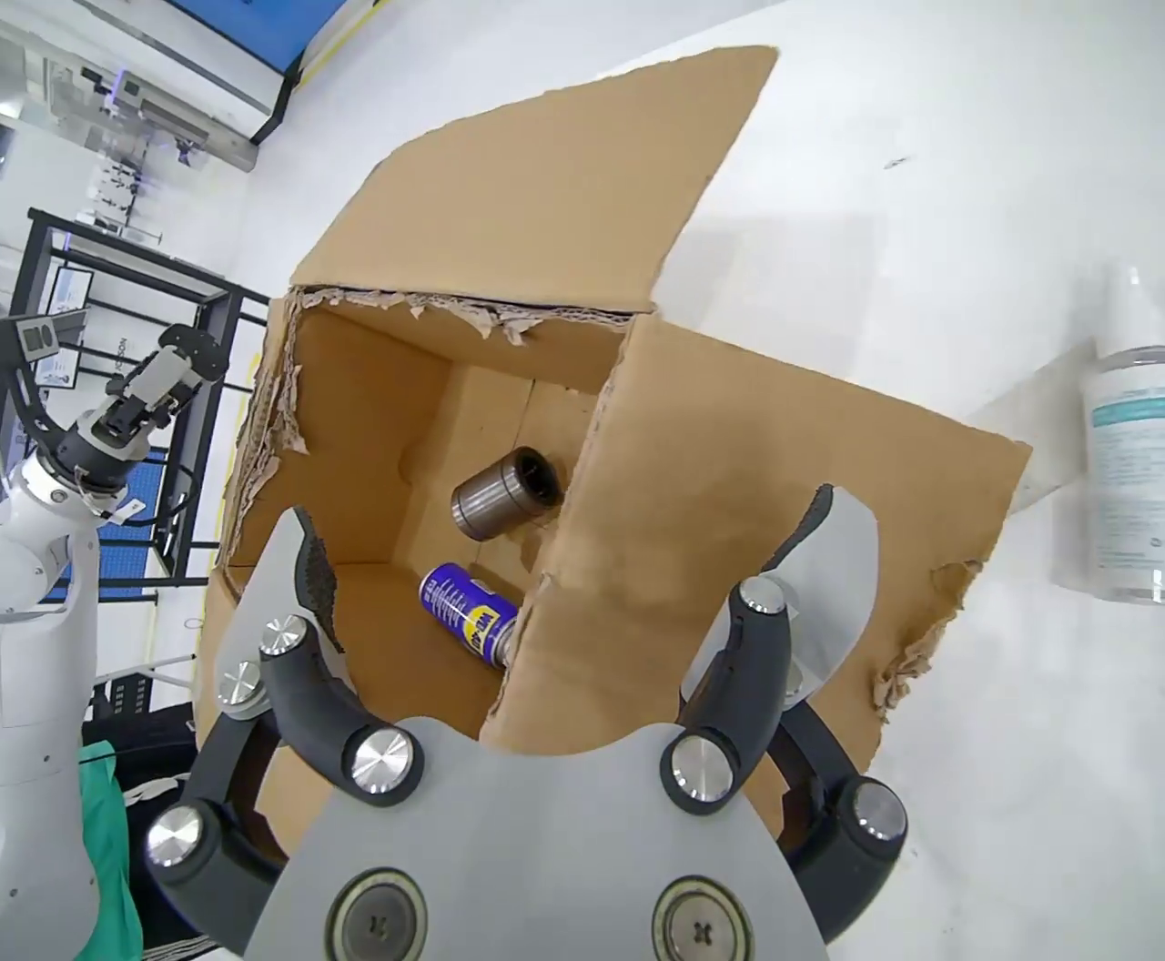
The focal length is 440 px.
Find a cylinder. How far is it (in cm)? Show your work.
Location: (502, 492)
Endpoints: (457, 527), (554, 466)
Size in pixels = √((554 - 457)² + (527 - 466)²) = 115 px
Physical size ≈ 8.6 cm
Distance from the camera = focal length · physical size / size in pixels = 440 · 8.6 / 115 = 32.9 cm
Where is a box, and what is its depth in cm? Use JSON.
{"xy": [364, 400], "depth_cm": 38.2}
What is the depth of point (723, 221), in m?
0.289
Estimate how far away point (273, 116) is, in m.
3.455
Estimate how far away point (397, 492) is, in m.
0.428
